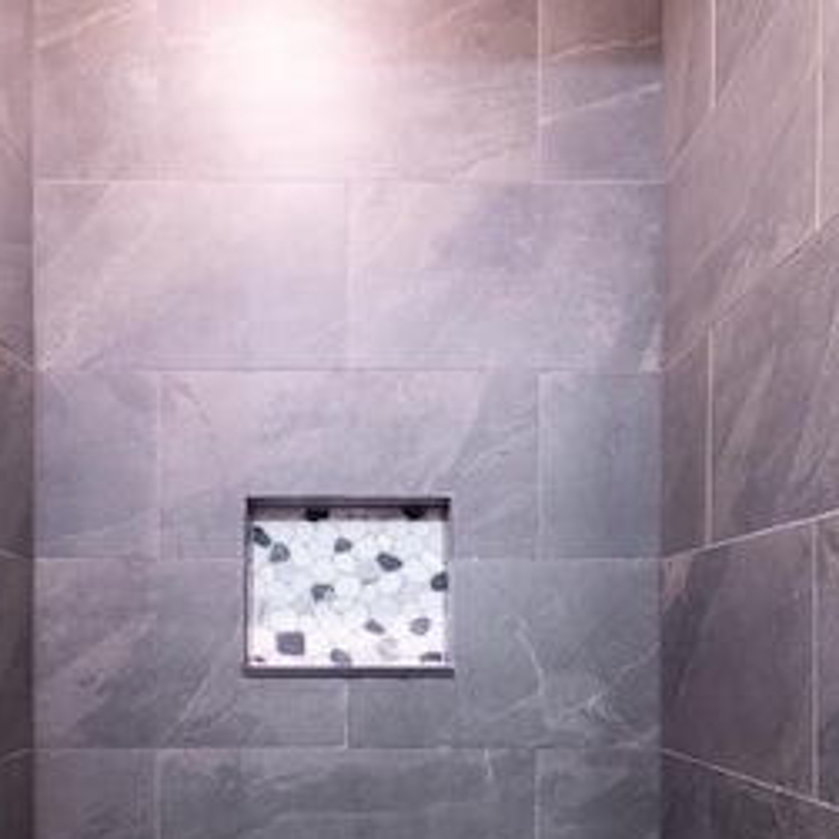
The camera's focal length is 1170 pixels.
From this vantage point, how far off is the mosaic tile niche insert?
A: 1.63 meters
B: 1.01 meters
A
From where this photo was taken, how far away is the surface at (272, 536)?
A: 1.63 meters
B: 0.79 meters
A
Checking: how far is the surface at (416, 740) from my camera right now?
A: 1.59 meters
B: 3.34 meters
A
